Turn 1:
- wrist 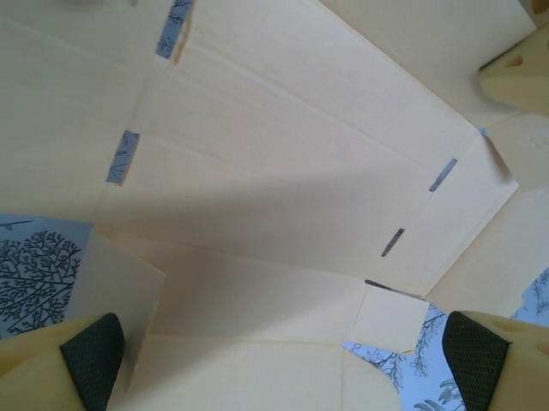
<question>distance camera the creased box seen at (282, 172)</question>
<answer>5.7 inches</answer>
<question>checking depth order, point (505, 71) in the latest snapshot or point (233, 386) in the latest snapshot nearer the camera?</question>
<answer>point (505, 71) in the latest snapshot</answer>
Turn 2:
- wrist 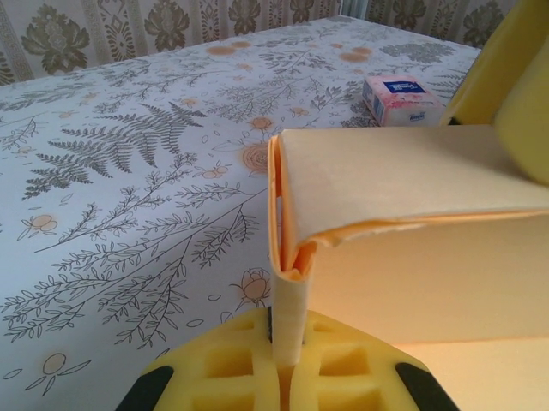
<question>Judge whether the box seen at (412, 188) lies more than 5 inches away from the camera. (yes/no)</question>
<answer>no</answer>
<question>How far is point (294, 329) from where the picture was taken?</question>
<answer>2.4 inches</answer>
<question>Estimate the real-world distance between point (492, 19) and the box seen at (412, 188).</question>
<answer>26.4 inches</answer>
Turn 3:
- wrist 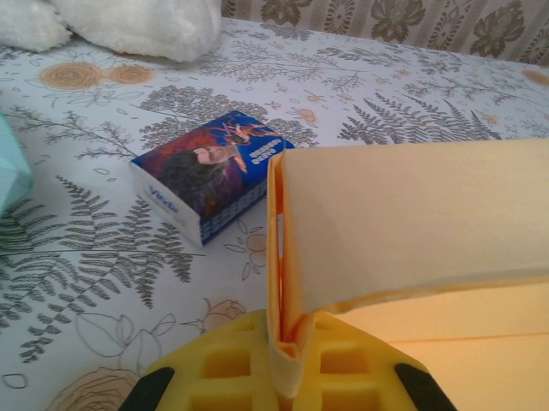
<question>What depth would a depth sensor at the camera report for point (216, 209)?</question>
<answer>6.1 inches</answer>
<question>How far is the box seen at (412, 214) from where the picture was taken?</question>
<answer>2.2 inches</answer>
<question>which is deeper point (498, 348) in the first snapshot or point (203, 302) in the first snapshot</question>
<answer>point (203, 302) in the first snapshot</answer>
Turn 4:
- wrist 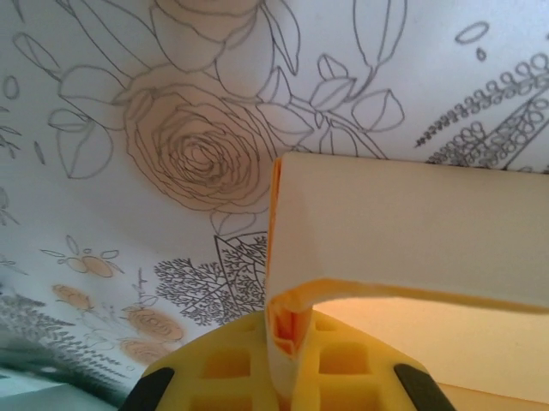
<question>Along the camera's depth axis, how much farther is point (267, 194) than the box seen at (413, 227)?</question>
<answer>1.2 inches</answer>
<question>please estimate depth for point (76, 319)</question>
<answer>6.7 inches</answer>
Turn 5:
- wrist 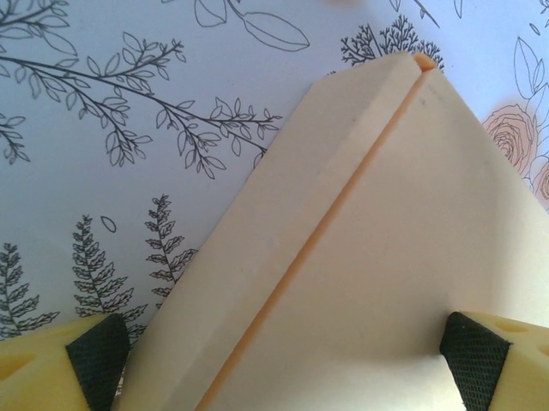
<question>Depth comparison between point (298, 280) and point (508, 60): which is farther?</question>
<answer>point (508, 60)</answer>
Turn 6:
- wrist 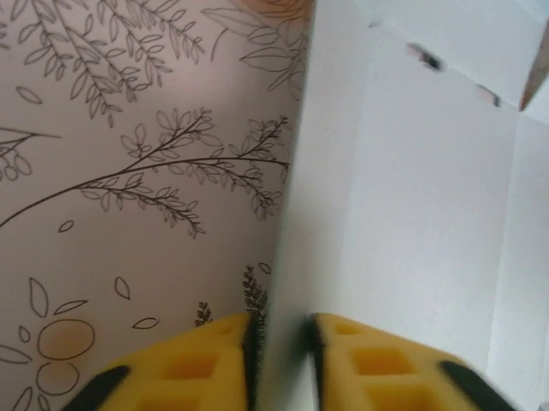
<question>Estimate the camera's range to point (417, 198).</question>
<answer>5.1 inches</answer>
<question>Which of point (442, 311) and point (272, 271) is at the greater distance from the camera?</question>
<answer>point (442, 311)</answer>
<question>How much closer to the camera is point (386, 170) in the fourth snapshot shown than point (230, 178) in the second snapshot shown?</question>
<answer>6.6 inches</answer>
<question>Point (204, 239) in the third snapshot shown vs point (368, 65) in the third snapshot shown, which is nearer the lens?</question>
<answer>point (204, 239) in the third snapshot shown</answer>
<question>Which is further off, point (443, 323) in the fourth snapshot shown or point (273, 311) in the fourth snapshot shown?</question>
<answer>point (443, 323) in the fourth snapshot shown</answer>
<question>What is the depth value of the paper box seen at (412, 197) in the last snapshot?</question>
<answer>5.1 inches</answer>
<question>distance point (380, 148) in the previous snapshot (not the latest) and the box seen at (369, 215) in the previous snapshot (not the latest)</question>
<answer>0.6 inches</answer>
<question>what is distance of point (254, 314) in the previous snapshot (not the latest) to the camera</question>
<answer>2.7 inches</answer>
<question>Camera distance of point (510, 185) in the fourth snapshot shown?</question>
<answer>2.5 inches</answer>
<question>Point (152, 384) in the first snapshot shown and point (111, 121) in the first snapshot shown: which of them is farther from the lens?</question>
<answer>point (152, 384) in the first snapshot shown</answer>
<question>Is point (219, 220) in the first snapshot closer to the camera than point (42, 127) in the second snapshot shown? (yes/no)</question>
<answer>yes</answer>
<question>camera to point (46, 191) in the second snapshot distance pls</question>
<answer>8.5 inches</answer>
